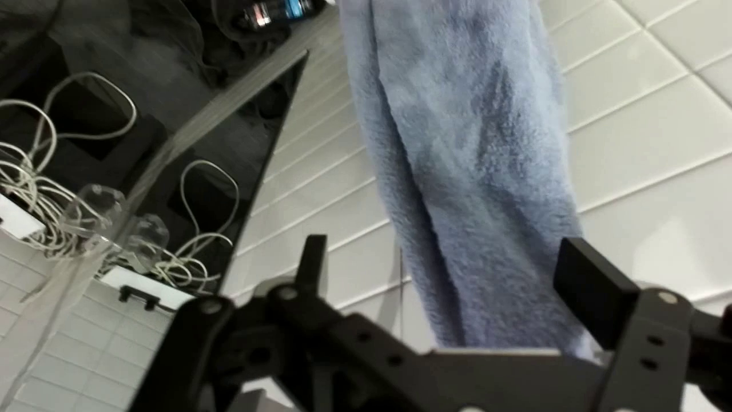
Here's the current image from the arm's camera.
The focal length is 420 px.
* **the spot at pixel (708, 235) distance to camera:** 203 millimetres
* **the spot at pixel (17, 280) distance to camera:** 1409 millimetres
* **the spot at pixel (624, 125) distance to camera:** 274 millimetres
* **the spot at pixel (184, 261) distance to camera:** 1444 millimetres
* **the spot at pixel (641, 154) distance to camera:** 253 millimetres
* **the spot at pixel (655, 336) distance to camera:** 92 millimetres
